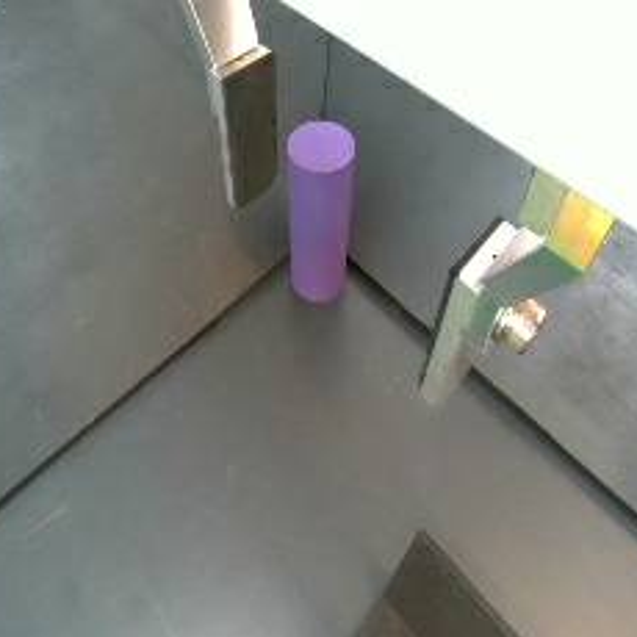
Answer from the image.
Checking: how far is the small purple cylinder located at (322,211) from my camera right now? [cm] No need to be exact. Don't use digits. thirty-two centimetres
How wide does the hand have to open to take the small purple cylinder located at (322,211)? [cm] No need to be exact. Don't use digits. five centimetres
